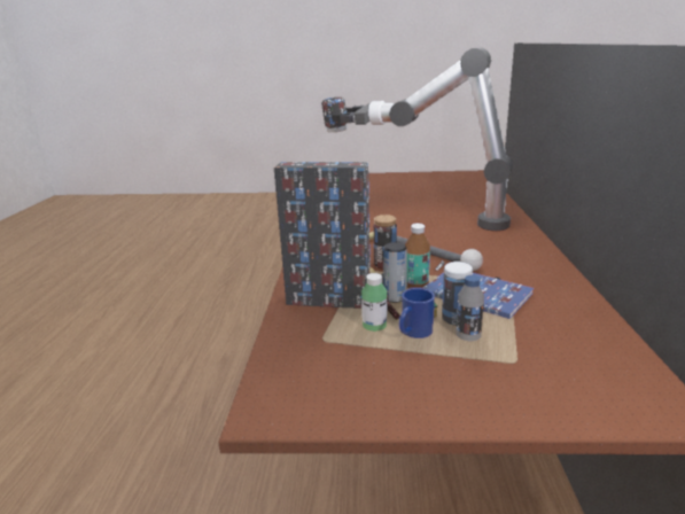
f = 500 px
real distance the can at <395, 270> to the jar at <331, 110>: 0.74 metres
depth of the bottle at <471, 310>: 0.99 metres
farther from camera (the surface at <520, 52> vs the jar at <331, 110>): the surface at <520, 52>
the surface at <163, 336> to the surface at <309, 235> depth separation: 1.40 metres
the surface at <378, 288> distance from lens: 1.04 metres
